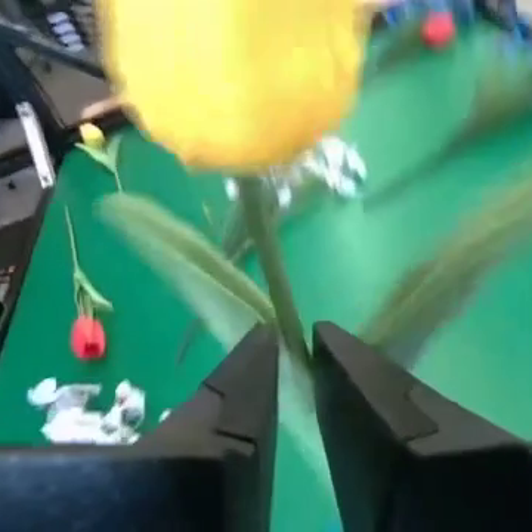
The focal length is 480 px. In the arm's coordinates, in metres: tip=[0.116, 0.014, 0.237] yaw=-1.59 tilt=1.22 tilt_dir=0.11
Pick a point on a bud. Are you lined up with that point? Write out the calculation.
Bud: at (232, 74)
Where the gripper would land, going straight down: (290, 345)
Gap right in the picture ≈ 0.008 m, after correcting for the viewing angle (in raw pixels, the point is left of the landing spot)
Gap up in the picture ≈ 0.004 m
Picture right, in the arm's axes = (cos(yaw), sin(yaw)) = (cos(-1.59), sin(-1.59)) = (-0.019, -1.000)
Picture up, in the arm's axes = (-sin(yaw), cos(yaw)) = (1.000, -0.019)
Move = gap right × picture right + gap up × picture up = 0.008 × (-0.019, -1.000) + 0.004 × (1.000, -0.019) = (0.004, -0.008) m
Goal = tip + move = (0.116, 0.014) + (0.004, -0.008) = (0.120, 0.006) m
Length of the move = √(0.004² + (-0.008)²) = 0.009 m
Lined up (within 0.02 m)? 0.009 < 0.02, so yes
